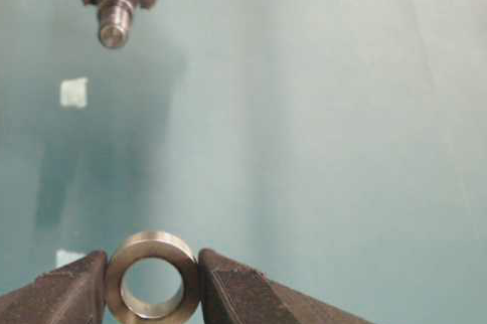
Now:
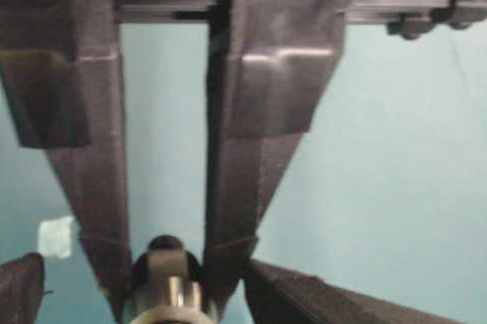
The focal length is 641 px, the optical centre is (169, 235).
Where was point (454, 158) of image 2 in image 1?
[396, 41]
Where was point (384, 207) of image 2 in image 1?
[337, 76]
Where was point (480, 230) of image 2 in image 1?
[415, 95]
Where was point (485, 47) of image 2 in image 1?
out of view
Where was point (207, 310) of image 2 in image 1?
moved
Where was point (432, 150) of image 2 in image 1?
[377, 35]
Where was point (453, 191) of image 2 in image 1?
[394, 66]
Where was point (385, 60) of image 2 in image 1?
out of view
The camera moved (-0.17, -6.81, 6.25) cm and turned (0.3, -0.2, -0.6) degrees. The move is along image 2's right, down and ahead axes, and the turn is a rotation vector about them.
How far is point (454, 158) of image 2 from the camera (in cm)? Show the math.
Same point in image 1: (396, 41)
Lens distortion: small
Corrected for the turn = (396, 41) rotated by (-0.3, 0.2, 0.6) degrees = (400, 47)
Parallax in y = 47 - 158 = -111 px
Pixels from centre = 47 - 235 = -188 px
Depth = (focal length * move down - pixels from centre * move ahead) / parallax = (641 * (-6.81) - (-188) * 6.25) / (-111) = (-4365.21 - (-1175)) / (-111) = -3190.21 / (-111) = 28.7 cm
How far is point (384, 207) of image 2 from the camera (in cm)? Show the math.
Same point in image 1: (337, 76)
Lens distortion: small
Corrected for the turn = (337, 76) rotated by (-0.3, 0.2, 0.6) degrees = (341, 81)
Parallax in y = 81 - 207 = -126 px
Pixels from centre = 81 - 235 = -154 px
Depth = (focal length * move down - pixels from centre * move ahead) / parallax = (641 * (-6.81) - (-154) * 6.25) / (-126) = (-4365.21 - (-962.5)) / (-126) = -3402.71 / (-126) = 27.0 cm
